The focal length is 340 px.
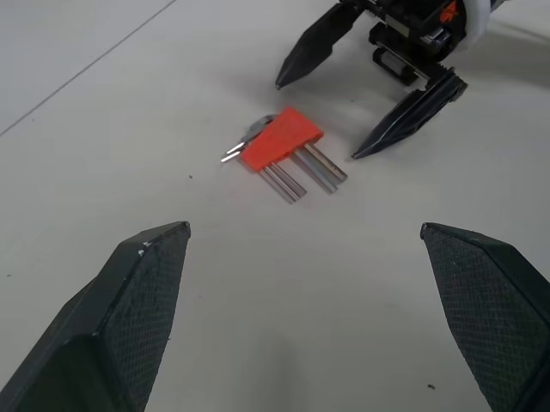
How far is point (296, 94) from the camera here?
238mm

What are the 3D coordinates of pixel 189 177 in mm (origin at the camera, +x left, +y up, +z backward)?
(51, 18, -204)

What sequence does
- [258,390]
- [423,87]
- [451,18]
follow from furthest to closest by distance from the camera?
[423,87], [451,18], [258,390]

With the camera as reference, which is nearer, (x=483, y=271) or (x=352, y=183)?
(x=483, y=271)

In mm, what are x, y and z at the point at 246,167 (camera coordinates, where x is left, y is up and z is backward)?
(17, 24, -208)

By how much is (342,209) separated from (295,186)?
0.099 feet

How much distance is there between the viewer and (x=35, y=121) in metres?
0.23

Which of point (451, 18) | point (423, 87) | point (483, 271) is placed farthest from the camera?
point (423, 87)

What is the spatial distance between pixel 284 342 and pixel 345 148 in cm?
12.5

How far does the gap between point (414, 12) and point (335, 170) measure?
9.2 centimetres

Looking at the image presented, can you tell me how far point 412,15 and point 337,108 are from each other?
7.2 centimetres

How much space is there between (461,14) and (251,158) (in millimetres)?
137

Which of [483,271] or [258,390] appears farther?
[258,390]

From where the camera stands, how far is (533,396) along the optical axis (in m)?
0.07

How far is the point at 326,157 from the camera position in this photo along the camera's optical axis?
0.21m

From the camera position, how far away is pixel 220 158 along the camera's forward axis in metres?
0.21

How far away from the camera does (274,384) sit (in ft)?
0.46

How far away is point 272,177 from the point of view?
0.20 metres

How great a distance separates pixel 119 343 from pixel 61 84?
0.821ft

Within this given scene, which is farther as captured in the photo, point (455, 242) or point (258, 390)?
point (258, 390)

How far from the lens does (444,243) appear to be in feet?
0.30

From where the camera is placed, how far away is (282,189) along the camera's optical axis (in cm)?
20.1

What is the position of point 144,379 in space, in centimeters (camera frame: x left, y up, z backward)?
(2.6, -3.5, -6.9)
